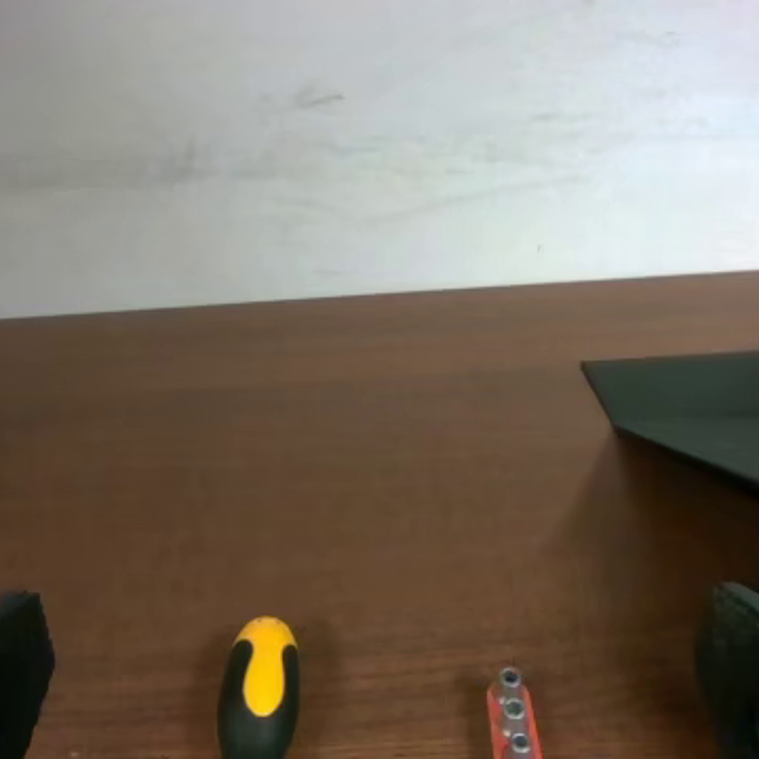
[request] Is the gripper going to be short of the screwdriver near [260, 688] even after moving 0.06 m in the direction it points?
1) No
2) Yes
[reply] 2
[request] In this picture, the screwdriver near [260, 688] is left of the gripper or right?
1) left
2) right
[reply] 1
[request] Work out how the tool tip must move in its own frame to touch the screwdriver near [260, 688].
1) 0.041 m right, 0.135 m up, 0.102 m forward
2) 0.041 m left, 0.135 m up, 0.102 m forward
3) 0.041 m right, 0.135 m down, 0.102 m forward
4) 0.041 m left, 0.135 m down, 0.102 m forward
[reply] 4
